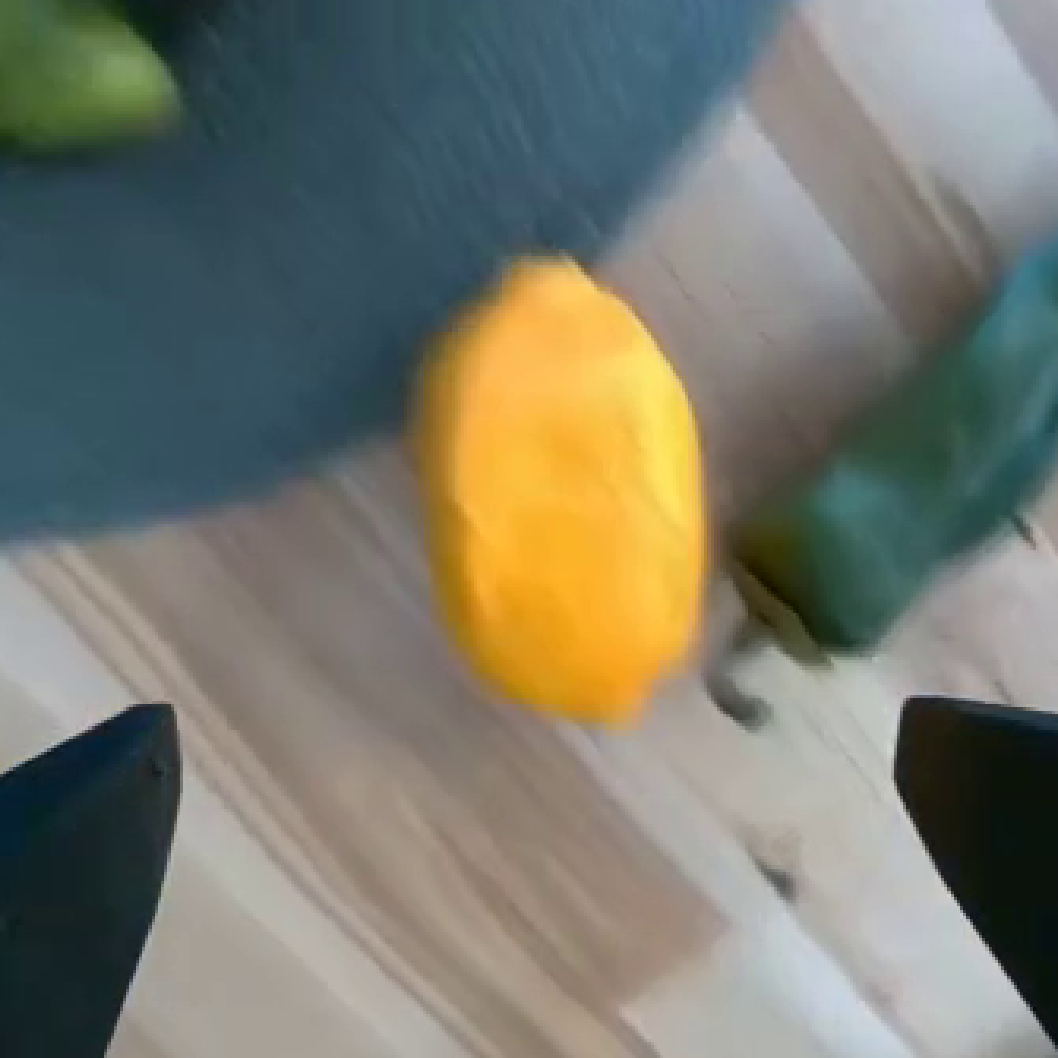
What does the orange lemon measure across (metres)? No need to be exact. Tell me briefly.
It measures about 0.04m.
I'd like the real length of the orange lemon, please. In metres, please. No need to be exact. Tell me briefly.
close to 0.08m
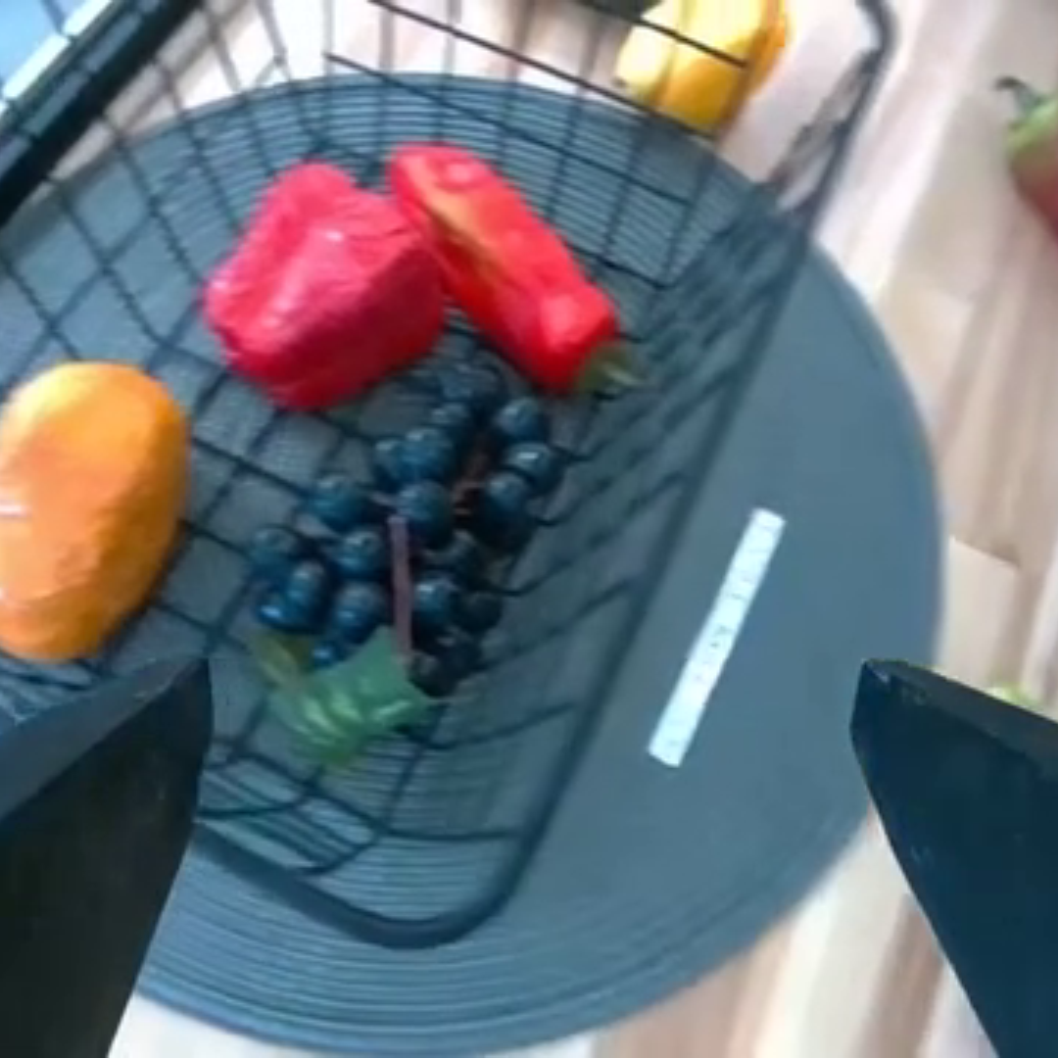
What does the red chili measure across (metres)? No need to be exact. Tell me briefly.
It measures about 0.04m.
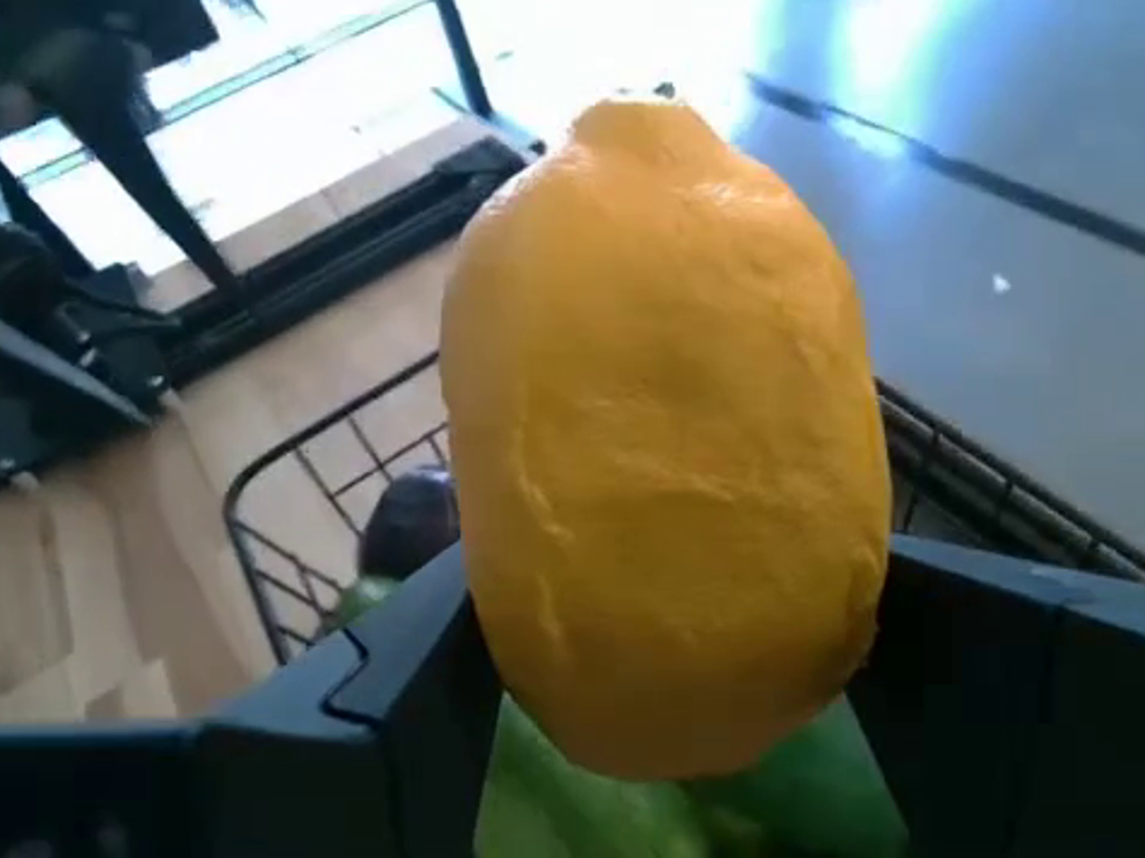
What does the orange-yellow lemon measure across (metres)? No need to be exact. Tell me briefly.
It measures about 0.04m.
